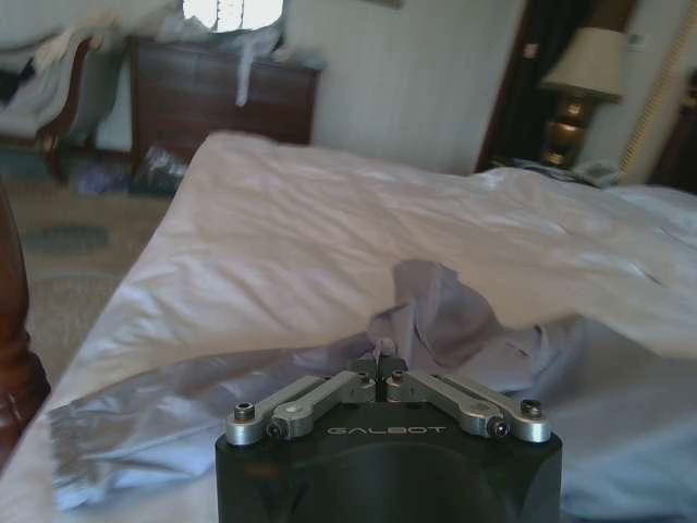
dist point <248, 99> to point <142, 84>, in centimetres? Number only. 65
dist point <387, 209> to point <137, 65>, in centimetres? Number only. 231
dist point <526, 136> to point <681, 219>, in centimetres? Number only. 220
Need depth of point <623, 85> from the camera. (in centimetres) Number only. 239
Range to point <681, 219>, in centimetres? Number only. 158
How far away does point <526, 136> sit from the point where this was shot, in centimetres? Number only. 357
